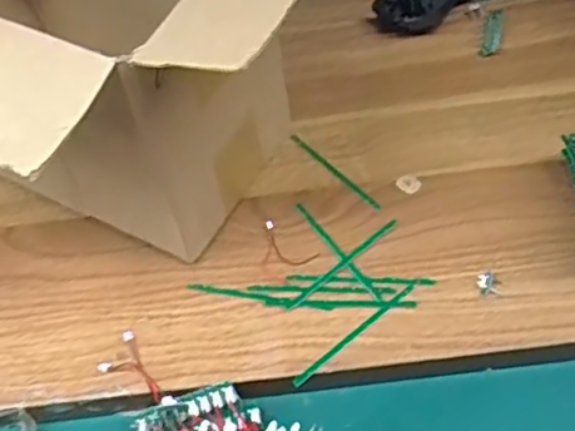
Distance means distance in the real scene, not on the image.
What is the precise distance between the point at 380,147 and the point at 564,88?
14.2 cm

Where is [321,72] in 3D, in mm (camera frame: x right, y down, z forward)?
(25, -107, 535)

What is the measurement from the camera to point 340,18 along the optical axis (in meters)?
0.56

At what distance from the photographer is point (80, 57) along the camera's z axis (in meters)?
0.32

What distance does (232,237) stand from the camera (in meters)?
0.46

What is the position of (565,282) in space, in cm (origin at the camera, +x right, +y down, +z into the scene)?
(16.1, 3.9, 41.3)

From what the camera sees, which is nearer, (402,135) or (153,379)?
(153,379)

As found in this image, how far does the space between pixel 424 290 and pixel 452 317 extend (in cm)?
2.3

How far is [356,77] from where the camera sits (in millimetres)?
531

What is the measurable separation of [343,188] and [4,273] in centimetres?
22.0

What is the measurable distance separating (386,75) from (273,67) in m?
0.12

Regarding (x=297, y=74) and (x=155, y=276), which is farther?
(x=297, y=74)

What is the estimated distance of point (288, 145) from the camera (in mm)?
500

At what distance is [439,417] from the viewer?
0.40m

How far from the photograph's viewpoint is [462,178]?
0.47 m

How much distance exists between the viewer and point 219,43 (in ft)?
0.99

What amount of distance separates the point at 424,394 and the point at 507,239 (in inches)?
4.11

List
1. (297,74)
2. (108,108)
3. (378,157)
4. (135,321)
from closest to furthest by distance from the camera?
(108,108) → (135,321) → (378,157) → (297,74)

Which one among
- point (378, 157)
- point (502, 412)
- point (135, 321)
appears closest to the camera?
point (502, 412)

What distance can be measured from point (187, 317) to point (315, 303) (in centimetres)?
7.5

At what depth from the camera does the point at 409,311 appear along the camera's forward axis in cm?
41.8

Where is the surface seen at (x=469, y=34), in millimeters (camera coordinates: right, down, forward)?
(137, -136, 533)

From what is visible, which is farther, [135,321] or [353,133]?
[353,133]
